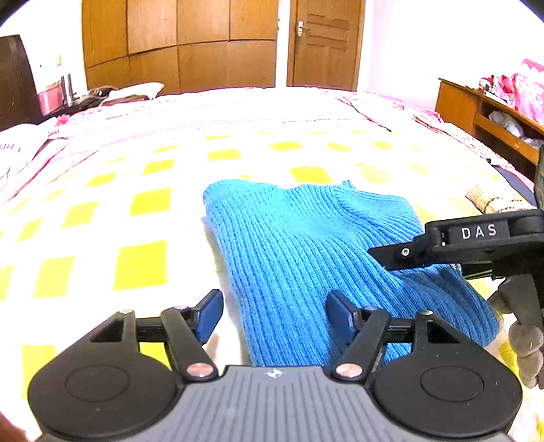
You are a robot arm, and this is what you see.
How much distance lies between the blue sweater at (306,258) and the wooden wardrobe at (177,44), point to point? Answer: 2.139 m
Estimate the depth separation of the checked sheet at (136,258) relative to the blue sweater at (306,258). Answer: 0.049 m
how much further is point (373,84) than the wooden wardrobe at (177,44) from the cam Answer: 0.972 m
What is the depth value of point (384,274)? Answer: 0.165 m
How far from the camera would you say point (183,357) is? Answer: 0.065 m
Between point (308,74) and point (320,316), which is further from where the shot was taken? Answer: point (308,74)
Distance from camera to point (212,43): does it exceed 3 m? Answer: no
